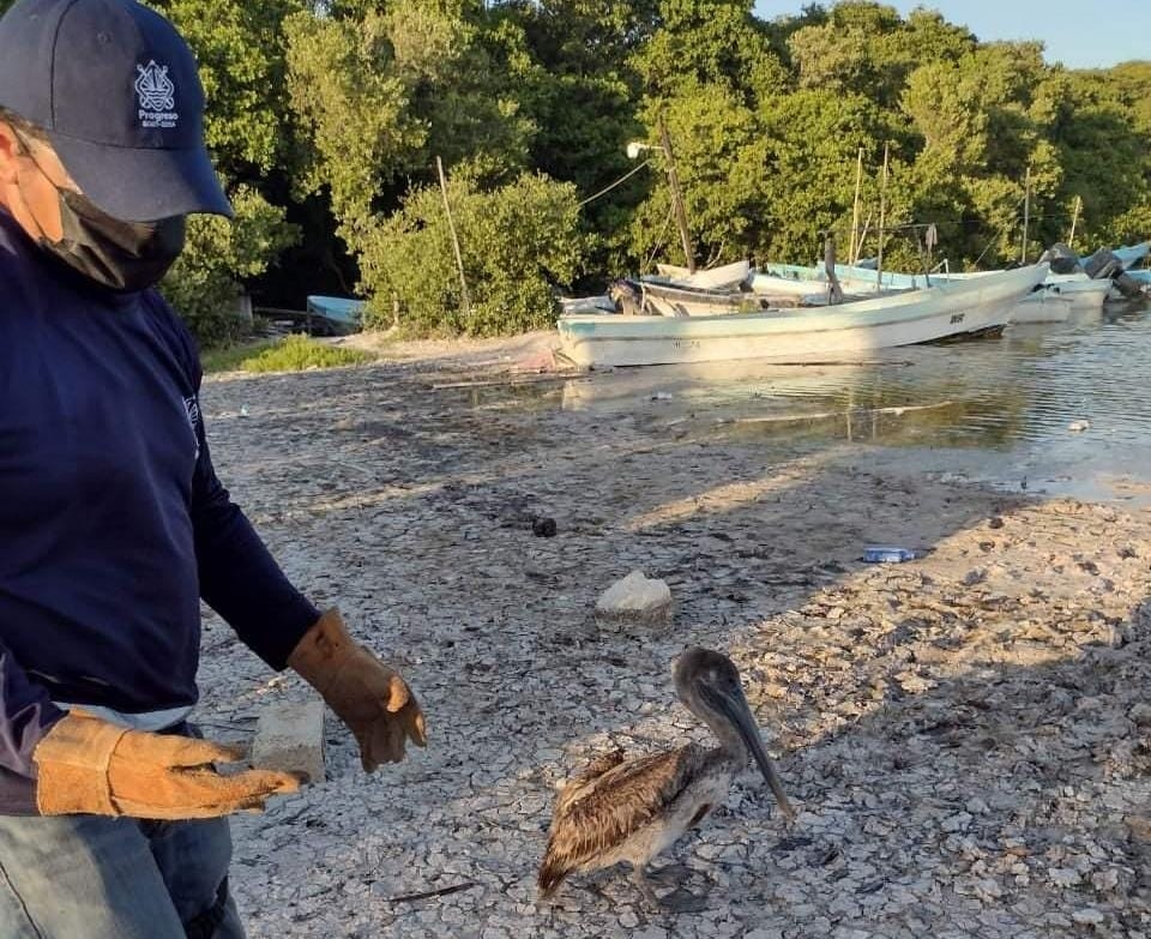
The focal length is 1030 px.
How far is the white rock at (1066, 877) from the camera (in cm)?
395.8
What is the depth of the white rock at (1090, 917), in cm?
372.5
